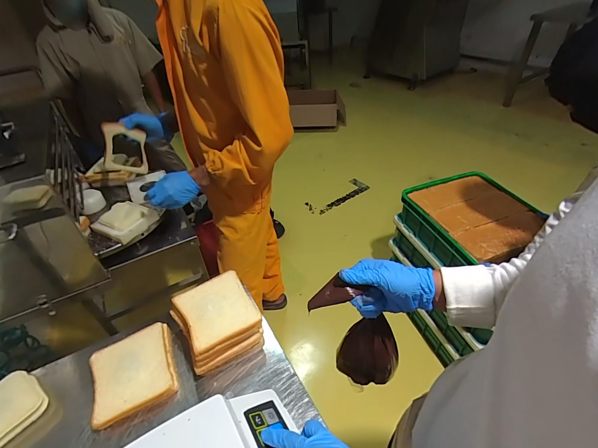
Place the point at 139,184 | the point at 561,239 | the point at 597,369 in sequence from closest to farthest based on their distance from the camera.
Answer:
the point at 597,369, the point at 561,239, the point at 139,184

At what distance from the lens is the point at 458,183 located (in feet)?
4.293

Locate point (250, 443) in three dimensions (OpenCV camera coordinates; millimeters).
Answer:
(-60, 269, 381)

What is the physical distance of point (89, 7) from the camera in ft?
4.132

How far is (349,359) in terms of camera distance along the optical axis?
525mm

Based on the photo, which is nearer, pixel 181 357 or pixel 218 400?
pixel 218 400

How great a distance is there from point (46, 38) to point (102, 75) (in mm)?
217

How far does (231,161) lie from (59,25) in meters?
1.138

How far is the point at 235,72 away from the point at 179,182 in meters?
0.312

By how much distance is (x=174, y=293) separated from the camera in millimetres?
1486

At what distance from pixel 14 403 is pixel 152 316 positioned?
3.332 ft

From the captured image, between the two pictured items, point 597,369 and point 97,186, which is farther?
point 97,186

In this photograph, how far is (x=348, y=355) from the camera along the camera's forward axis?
0.524 metres

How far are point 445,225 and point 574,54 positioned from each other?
625mm

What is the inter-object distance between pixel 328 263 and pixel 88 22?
70.41 inches

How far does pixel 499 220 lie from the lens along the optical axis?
3.764ft

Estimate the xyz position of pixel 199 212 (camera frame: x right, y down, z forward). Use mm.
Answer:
(-523, -61, 1633)

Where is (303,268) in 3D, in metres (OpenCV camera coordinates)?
(0.029, 0.294, 2.067)

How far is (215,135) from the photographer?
0.851 meters

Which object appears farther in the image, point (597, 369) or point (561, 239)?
point (561, 239)

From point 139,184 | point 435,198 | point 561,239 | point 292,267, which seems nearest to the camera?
point 561,239

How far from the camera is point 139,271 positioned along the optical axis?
4.458 ft

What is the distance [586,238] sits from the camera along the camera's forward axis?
0.683 feet
